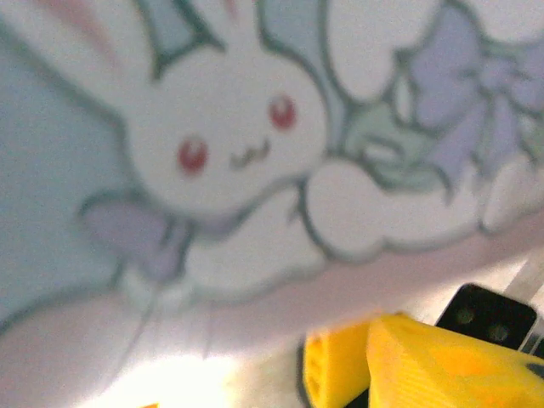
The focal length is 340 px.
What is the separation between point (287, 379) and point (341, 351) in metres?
0.065

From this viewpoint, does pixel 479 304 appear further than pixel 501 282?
No

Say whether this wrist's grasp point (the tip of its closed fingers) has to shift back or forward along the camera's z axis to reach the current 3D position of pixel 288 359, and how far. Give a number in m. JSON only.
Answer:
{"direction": "forward", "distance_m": 0.086}

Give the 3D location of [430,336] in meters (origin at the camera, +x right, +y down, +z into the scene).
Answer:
(0.037, 0.029, 0.075)

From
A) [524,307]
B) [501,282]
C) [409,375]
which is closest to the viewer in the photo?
[409,375]

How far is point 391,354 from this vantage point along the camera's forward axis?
73 millimetres

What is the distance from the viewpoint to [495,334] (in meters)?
0.173

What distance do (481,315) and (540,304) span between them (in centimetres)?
22.5

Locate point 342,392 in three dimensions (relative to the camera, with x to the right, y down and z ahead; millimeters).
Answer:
(34, 82, 146)

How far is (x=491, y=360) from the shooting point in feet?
0.212

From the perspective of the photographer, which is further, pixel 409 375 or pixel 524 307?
pixel 524 307

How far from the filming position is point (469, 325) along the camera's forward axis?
183mm

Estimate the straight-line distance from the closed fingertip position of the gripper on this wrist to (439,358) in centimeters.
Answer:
4.3

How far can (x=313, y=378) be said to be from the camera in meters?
0.151

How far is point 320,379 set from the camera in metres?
0.146

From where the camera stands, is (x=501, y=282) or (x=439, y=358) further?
(x=501, y=282)

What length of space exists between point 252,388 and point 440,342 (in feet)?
0.441

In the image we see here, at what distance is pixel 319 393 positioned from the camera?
0.484 feet

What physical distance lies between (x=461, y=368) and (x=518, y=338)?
0.427 feet

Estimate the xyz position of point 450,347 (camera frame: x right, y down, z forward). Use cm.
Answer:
(4.0, 3.0, 7.1)

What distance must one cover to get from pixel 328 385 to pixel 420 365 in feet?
0.301

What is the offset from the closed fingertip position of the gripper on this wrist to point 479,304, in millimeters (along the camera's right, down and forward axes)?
(119, 21, 91)

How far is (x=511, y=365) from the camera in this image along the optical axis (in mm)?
63

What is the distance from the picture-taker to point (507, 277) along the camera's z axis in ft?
0.867

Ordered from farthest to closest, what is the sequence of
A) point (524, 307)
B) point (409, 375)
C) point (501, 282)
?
1. point (501, 282)
2. point (524, 307)
3. point (409, 375)

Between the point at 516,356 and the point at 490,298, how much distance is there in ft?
0.461
